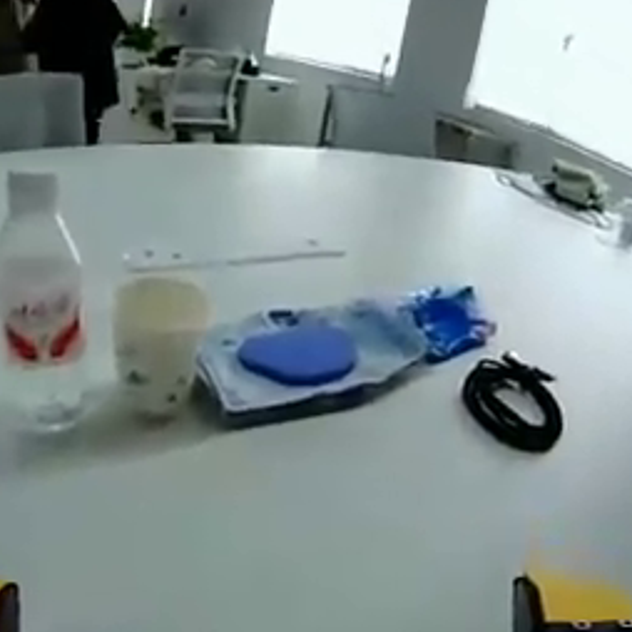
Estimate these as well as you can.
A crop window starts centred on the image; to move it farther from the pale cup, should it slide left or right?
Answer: Right
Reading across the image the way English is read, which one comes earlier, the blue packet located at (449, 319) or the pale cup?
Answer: The pale cup
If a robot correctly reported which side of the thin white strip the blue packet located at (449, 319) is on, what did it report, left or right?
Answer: Right
